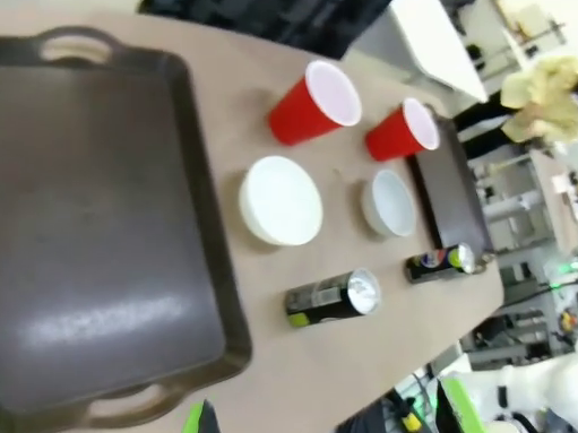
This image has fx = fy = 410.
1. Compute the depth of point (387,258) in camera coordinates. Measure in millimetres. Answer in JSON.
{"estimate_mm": 665}
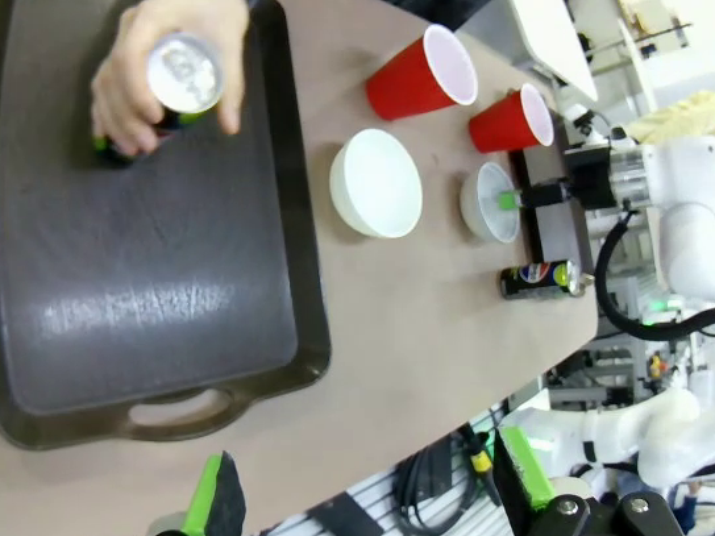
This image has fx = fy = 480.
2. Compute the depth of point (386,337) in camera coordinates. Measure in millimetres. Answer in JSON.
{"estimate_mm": 521}
